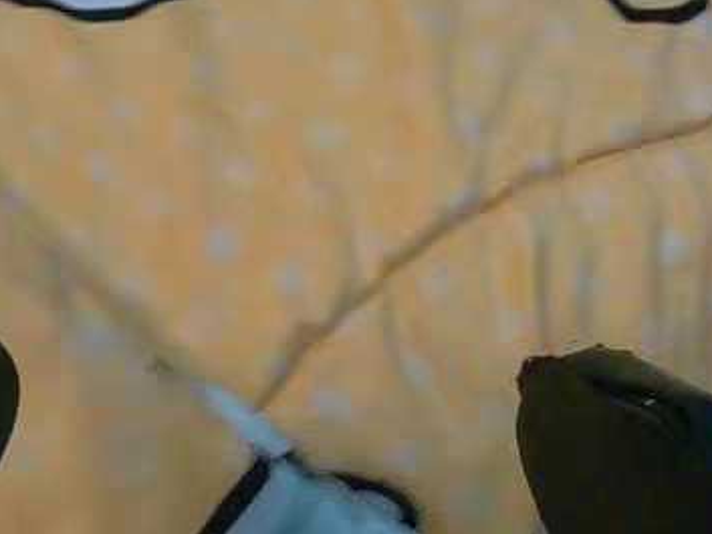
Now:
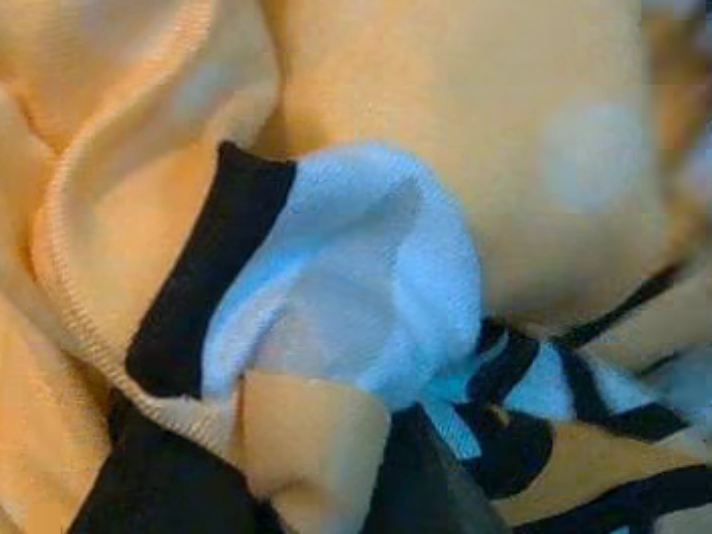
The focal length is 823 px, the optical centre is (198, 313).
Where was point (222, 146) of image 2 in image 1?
out of view
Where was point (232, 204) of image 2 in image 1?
out of view
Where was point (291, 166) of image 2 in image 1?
out of view
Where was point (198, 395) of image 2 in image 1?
out of view
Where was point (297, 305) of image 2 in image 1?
out of view
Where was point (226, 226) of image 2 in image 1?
out of view
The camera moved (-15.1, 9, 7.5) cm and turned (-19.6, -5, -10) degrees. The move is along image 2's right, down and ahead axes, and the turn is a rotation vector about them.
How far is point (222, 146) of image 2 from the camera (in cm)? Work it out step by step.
Same point in image 1: out of view, so can't triangulate
Estimated depth ≈ 7.0 cm
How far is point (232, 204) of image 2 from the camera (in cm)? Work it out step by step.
Same point in image 1: out of view, so can't triangulate
Estimated depth ≈ 6.5 cm
